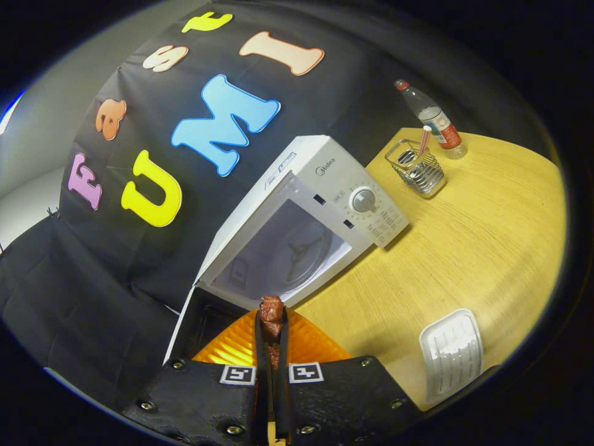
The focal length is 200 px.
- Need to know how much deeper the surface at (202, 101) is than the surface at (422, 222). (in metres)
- 0.205 m
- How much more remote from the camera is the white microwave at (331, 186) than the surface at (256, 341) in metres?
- 0.195 m
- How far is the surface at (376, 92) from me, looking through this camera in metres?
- 0.504 m
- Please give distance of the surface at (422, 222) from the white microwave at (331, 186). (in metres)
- 0.204 m
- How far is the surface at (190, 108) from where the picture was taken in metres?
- 0.547 m
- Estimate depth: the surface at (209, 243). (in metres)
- 0.790 m
